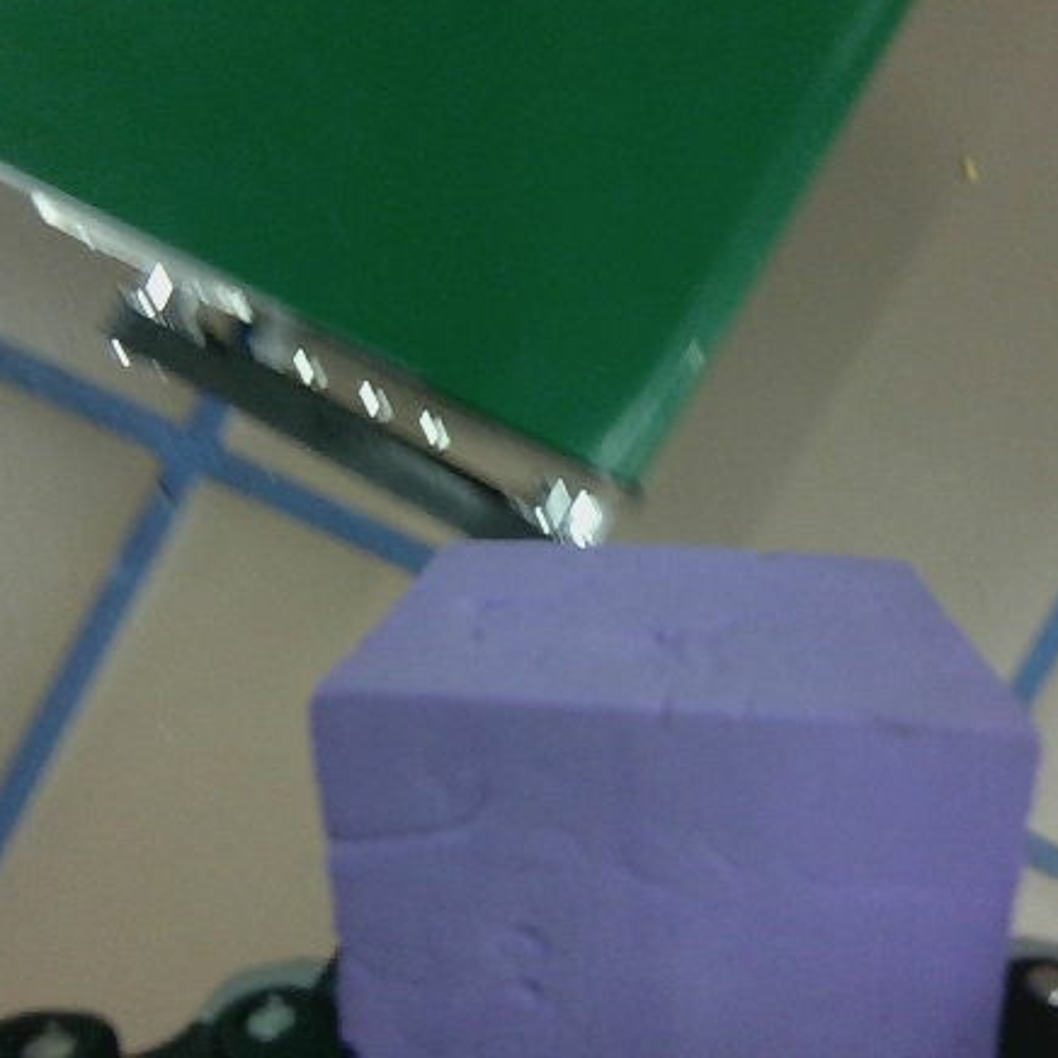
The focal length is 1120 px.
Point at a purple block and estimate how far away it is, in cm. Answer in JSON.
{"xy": [668, 801], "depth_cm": 9.5}
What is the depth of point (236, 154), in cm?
22.9
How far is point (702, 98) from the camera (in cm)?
23.4
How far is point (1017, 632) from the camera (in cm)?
32.3
